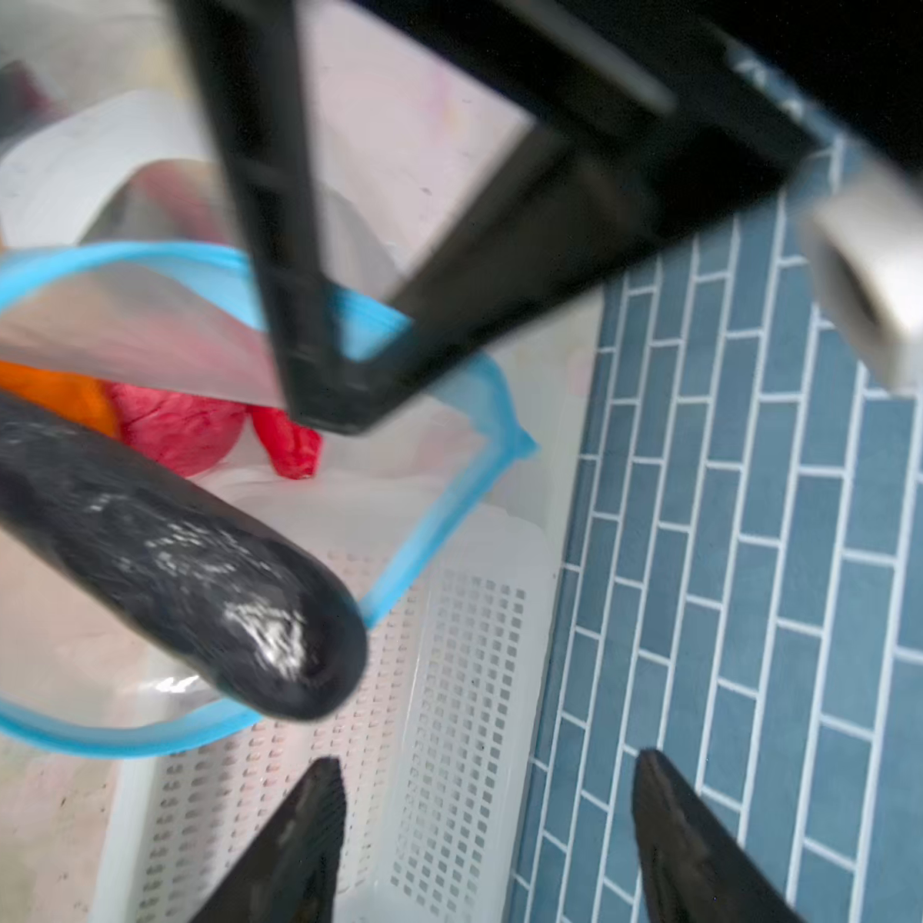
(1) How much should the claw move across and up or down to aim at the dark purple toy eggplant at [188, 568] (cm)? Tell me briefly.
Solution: 6.7 centimeters to the left and 1.6 centimeters up, roughly.
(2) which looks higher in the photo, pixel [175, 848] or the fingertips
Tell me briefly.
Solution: In the photo, the fingertips appear higher than pixel [175, 848].
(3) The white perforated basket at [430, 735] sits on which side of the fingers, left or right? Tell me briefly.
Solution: From what I can see, left.
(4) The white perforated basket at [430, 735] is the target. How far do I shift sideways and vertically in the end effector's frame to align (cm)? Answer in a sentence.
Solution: The alignment correction needed for the white perforated basket at [430, 735] in gripper coordinates is 4.0 centimeters to the left and 28.7 centimeters down.
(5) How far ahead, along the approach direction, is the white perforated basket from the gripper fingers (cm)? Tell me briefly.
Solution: Approximately 24.1 centimeters.
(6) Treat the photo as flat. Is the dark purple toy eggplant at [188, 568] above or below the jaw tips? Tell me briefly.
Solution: In the photo, the dark purple toy eggplant at [188, 568] is above the jaw tips.
